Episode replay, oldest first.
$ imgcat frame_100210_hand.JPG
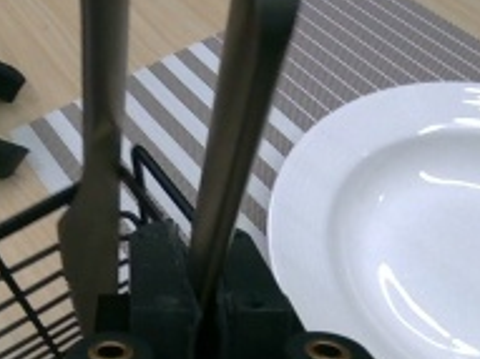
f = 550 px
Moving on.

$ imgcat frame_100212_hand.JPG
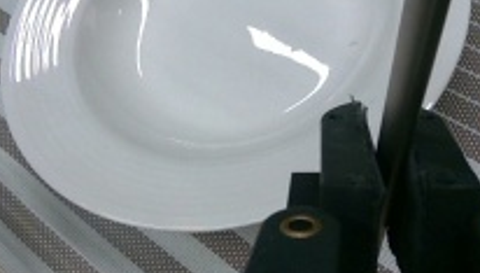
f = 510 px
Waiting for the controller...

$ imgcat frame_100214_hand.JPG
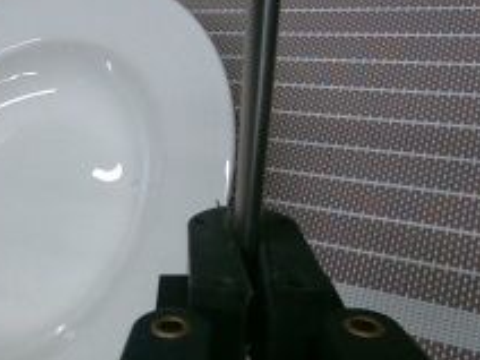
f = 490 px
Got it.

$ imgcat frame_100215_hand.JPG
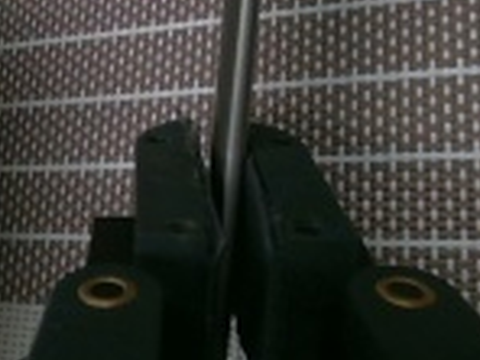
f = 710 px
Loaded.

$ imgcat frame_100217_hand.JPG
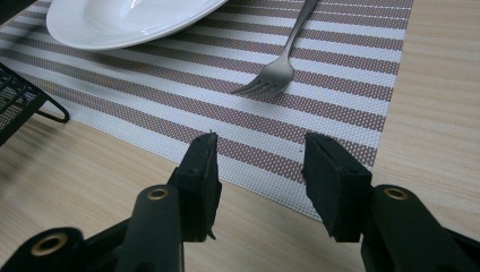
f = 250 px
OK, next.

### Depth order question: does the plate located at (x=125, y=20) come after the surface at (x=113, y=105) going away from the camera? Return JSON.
{"result": true}

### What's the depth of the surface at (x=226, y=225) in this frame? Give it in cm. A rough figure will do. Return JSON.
{"result_cm": 13}

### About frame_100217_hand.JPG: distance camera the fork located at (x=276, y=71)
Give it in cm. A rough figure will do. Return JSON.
{"result_cm": 17}

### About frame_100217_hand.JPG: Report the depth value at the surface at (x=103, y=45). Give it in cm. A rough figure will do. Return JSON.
{"result_cm": 18}

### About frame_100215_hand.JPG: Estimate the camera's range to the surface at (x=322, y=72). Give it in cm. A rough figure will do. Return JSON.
{"result_cm": 12}

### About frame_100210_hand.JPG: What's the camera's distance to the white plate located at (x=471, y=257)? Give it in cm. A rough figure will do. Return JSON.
{"result_cm": 29}

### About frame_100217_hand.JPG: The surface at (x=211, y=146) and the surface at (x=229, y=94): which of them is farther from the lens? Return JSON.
{"result": "surface at (x=229, y=94)"}

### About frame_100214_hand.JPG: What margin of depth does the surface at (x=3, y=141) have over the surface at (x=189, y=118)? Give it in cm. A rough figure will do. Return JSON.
{"result_cm": 6}

